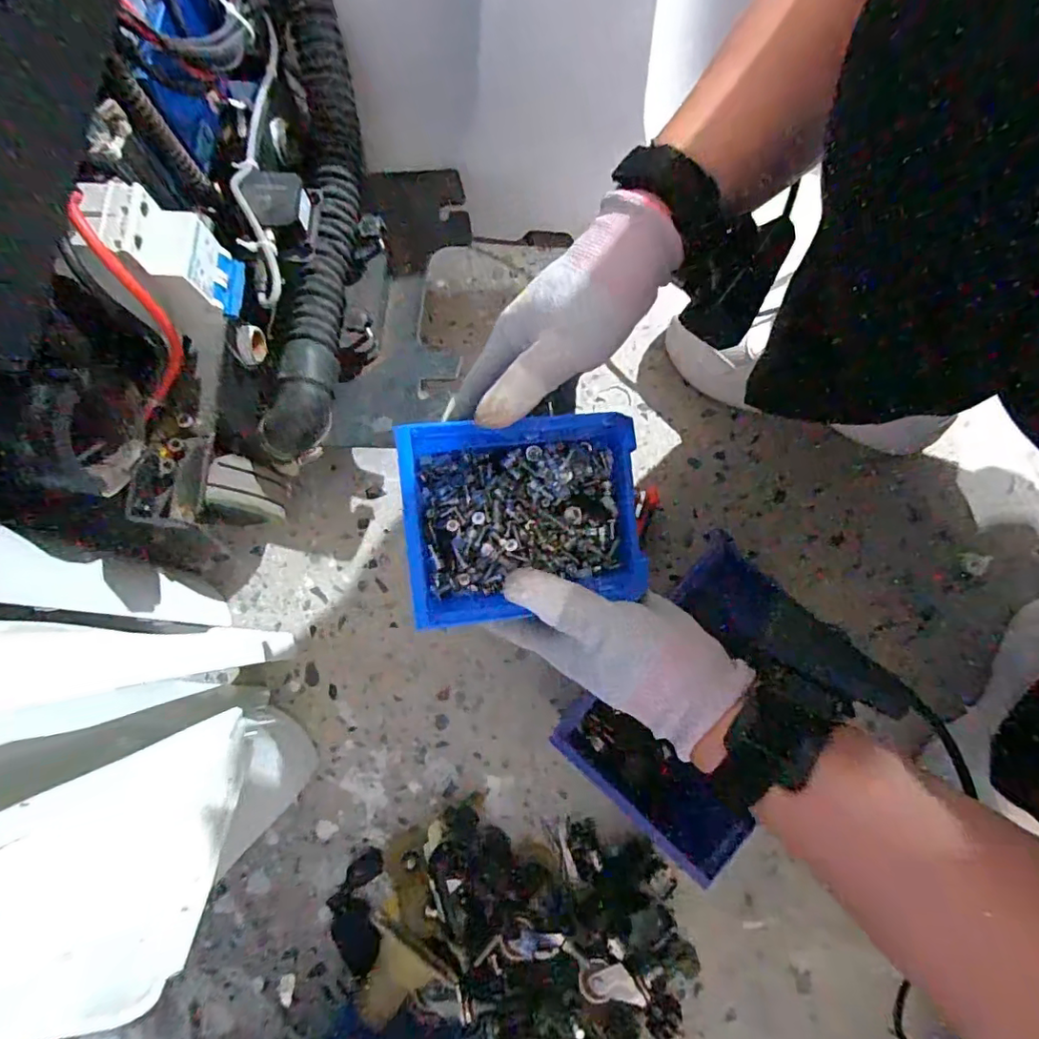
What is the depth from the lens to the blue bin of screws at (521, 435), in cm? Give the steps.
Edges: (404, 529), (635, 505)
Physical size parallel to the image plane ≈ 13.1 cm
Size in pixels = √((635 − 404)² + (529 − 505)²) = 232 px
Focal length ≈ 560 px
Distance = focal length × physical size / size in pixels = 560 × 13.1 / 232 = 31.6 cm
